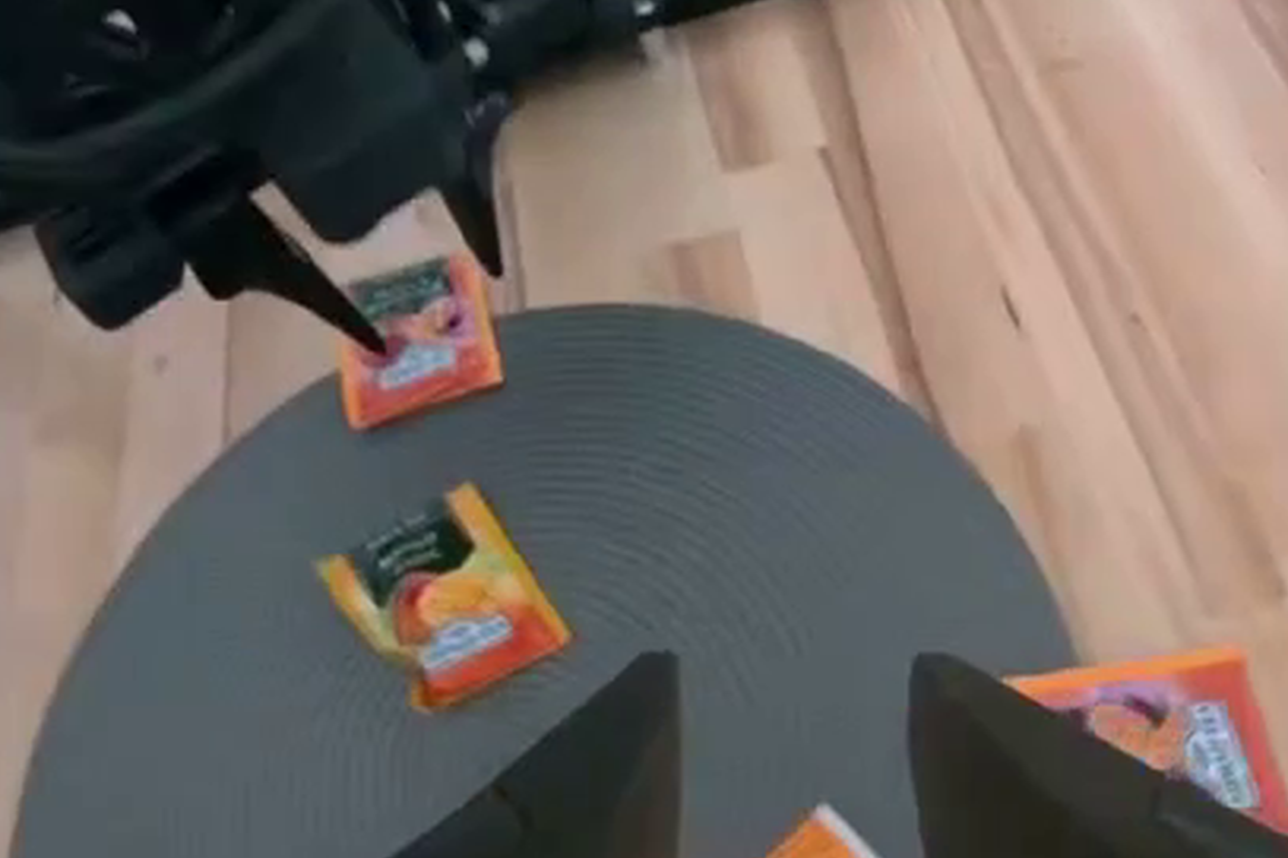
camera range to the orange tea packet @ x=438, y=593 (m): 0.366
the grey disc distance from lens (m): 0.361
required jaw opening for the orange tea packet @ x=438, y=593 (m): 0.059
